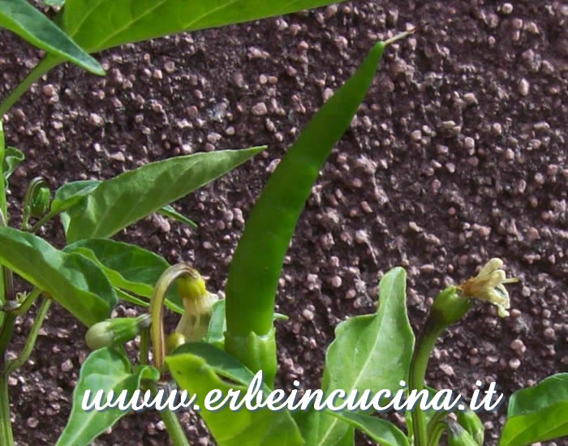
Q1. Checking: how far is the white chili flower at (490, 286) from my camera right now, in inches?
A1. Roughly 9.0 inches.

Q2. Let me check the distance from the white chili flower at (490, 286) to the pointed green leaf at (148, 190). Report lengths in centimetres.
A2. It comes to 7.4 centimetres.

